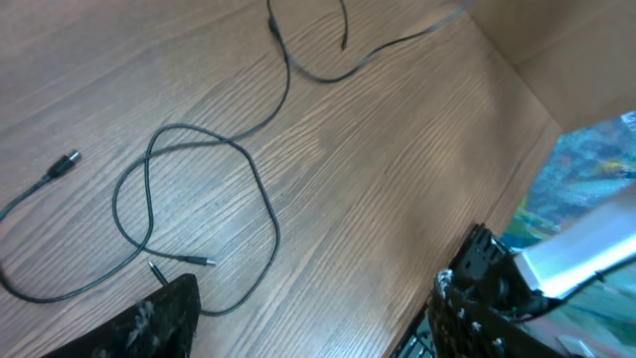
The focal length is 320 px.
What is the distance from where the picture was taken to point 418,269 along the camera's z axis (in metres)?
0.550

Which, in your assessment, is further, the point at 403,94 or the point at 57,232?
the point at 403,94

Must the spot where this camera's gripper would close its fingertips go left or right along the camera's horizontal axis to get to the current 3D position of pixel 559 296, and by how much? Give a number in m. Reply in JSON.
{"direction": "right", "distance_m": 0.292}

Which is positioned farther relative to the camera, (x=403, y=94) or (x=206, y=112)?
(x=403, y=94)

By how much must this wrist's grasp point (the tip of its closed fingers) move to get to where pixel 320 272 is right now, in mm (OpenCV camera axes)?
(3, 107, 392)

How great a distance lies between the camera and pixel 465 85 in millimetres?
703

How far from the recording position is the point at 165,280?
0.407 metres

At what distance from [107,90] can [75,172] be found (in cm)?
12.0

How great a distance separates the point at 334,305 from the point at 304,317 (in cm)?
4.9

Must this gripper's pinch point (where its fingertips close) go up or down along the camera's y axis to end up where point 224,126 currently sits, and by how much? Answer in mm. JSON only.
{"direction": "up", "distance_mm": 113}

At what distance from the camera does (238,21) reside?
1.769 feet

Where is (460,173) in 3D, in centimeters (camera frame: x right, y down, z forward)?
(27.9, -1.2, 63.6)

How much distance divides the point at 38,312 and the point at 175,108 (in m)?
0.295

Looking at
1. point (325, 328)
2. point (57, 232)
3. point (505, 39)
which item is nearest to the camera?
point (57, 232)

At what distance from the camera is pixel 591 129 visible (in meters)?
0.772

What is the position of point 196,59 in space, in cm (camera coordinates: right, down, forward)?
(-19.0, -18.6, 49.7)

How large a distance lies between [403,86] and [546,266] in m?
0.398

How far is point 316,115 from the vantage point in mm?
549

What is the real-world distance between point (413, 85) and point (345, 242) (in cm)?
35.2

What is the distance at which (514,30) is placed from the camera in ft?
2.406

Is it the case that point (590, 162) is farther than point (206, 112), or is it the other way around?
point (590, 162)

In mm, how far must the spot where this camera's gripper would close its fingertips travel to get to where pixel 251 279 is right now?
382

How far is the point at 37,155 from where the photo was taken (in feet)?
1.293

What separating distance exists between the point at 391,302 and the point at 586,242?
27.6 cm

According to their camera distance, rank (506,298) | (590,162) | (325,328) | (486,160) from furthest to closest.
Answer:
(590,162) → (486,160) → (325,328) → (506,298)

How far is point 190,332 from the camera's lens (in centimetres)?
9.3

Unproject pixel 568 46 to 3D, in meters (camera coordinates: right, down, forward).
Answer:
(0.534, -0.285, 0.684)
